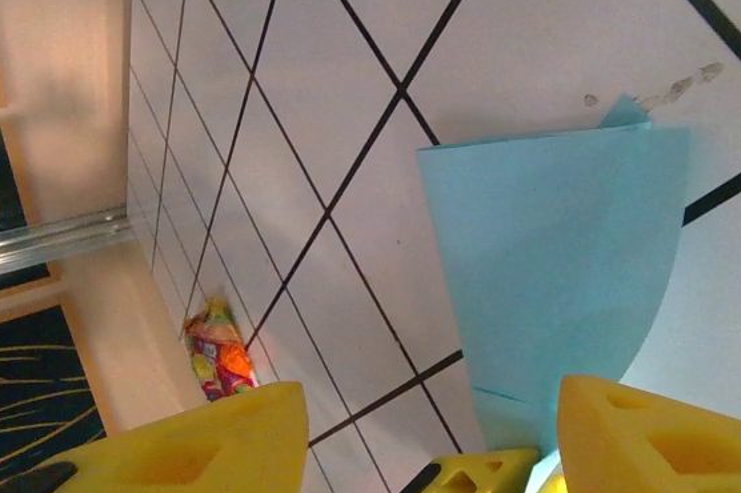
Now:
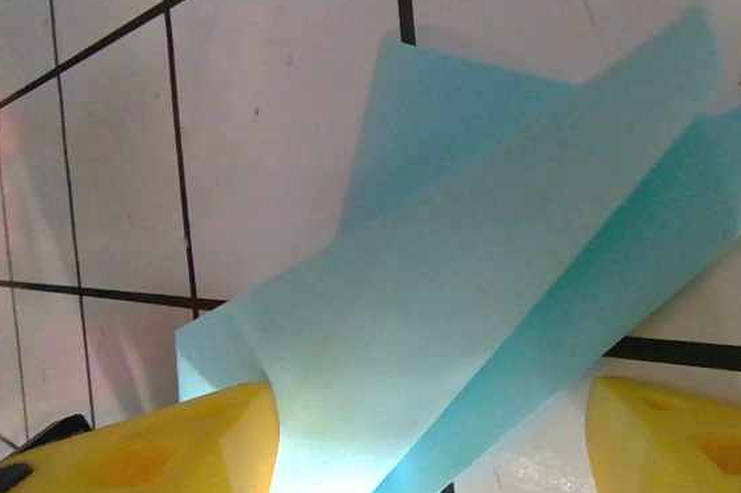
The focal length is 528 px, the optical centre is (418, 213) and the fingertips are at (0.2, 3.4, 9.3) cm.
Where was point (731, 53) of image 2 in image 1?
[577, 94]
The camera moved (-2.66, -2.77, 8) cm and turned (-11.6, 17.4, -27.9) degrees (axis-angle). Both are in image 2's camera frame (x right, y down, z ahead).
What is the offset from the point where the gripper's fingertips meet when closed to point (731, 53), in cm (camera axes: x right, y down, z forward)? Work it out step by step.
In image 1: (577, 94)
Lens distortion: small
Corrected for the turn = (577, 94) rotated by (11.6, -17.4, 27.9) degrees = (484, 41)
Shift in x = 484 - 731 = -247 px
Pixels from centre = 484 - 418 = 66 px
Depth = (focal length * move right - pixels from centre * move ahead) / shift = (528 * (-2.66) - 66 * 8) / (-247) = (-1404.48 - 528) / (-247) = -1932.48 / (-247) = 7.8 cm
Right of the camera = (x - centre x) * depth / focal length = (731 - 418) * 7.8 / 528 = 4.6 cm
Down from the camera = (y - centre y) * depth / focal length = (53 - 213) * 7.8 / 528 = -2.4 cm
From the fingertips = (right, down, depth) - fingertips = (4.6, -2.4, 7.8) - (0.2, 3.4, 9.3) = (4.4, -5.8, -1.5) cm
Is that point where the fingertips would close? no
